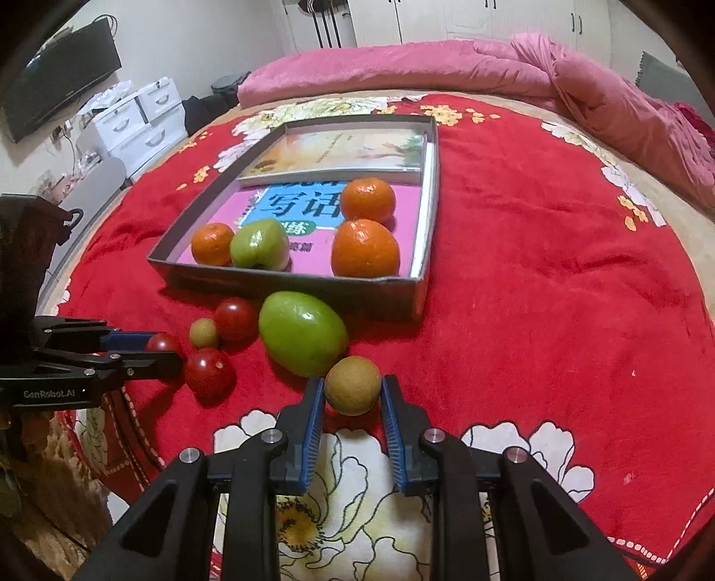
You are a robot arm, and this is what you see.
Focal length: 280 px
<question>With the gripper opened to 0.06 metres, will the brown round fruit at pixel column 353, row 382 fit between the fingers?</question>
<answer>yes</answer>
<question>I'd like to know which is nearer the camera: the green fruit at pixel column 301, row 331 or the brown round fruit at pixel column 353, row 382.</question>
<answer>brown round fruit</answer>
